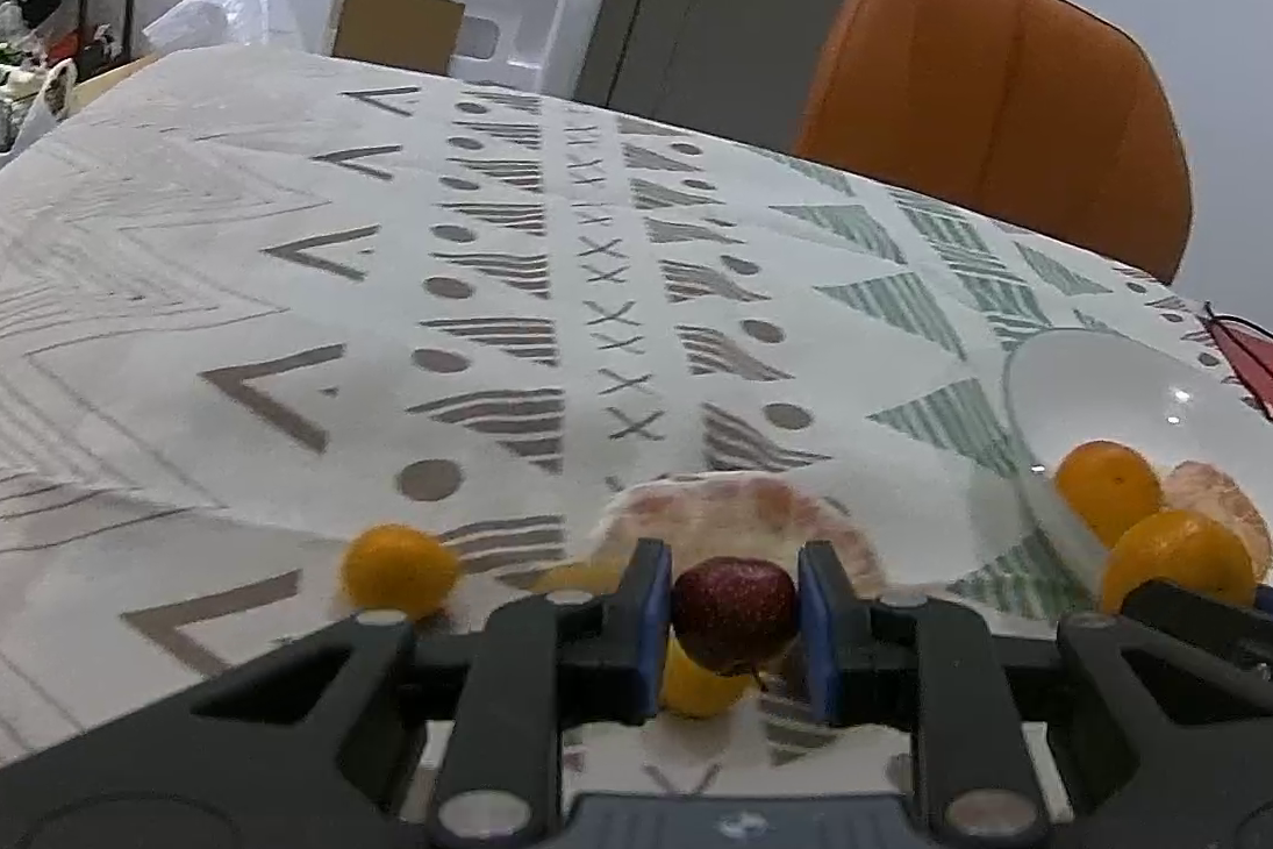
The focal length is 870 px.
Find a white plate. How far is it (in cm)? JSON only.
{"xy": [1075, 384], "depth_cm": 35.8}
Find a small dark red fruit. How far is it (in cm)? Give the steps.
Position in the image: (734, 610)
Edges: (734, 557), (734, 673)
Size in the image = 673 − 557 = 116 px
Actual size ≈ 1.8 cm
Depth = focal length × actual size ÷ size in the image = 870 × 1.8 ÷ 116 = 13.5 cm
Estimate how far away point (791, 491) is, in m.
0.250
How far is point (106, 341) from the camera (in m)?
0.217
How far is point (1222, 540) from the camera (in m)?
0.165
